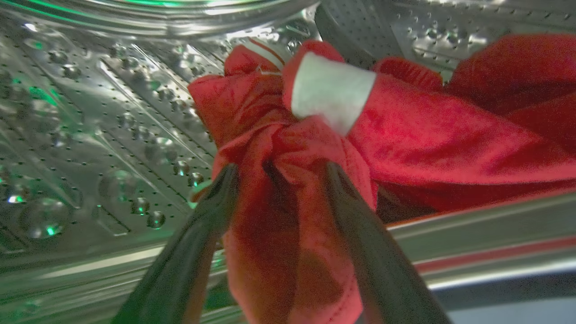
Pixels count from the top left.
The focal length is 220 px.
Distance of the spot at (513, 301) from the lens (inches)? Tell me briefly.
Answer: About 3.1in.
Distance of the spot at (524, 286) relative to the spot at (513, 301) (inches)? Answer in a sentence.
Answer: I get 0.3in.
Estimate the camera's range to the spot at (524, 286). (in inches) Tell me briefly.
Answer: Looks like 3.1in.
